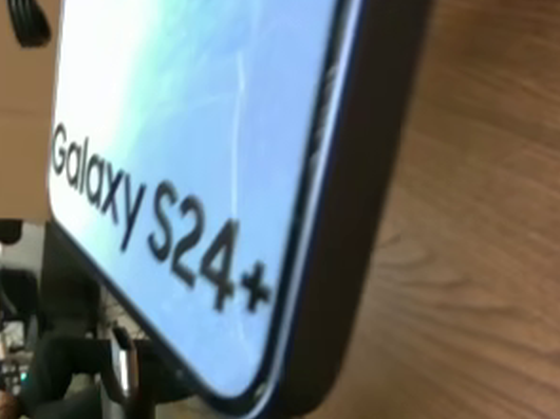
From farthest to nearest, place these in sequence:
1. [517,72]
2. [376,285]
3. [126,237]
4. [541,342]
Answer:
1. [376,285]
2. [517,72]
3. [541,342]
4. [126,237]

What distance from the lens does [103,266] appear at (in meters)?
0.081

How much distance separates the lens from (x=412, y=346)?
0.415 meters

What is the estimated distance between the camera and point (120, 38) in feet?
0.264

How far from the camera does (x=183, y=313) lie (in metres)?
0.062

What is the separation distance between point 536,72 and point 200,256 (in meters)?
0.331

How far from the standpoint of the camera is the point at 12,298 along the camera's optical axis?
342.0cm

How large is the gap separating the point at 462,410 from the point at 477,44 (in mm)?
210

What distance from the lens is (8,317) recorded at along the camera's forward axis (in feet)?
10.966

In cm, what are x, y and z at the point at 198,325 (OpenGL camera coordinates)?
(-0.8, -1.1, -5.9)

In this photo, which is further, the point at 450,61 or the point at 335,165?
the point at 450,61

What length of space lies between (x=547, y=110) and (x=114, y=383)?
1.019ft

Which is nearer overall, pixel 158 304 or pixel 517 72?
pixel 158 304

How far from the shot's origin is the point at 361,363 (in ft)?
1.494

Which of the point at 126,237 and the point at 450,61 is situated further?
the point at 450,61

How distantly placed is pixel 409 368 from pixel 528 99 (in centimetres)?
17.7

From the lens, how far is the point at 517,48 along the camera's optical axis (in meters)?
0.363

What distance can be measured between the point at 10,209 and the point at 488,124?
645 millimetres

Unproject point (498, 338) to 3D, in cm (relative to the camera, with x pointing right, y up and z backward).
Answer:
(11.6, -7.1, -36.2)

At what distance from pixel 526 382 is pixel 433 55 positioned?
19.9 cm

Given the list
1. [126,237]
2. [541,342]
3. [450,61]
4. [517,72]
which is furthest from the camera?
[450,61]

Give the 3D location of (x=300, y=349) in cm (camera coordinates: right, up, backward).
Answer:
(0.2, -1.1, -5.0)

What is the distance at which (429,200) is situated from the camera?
41.0 cm
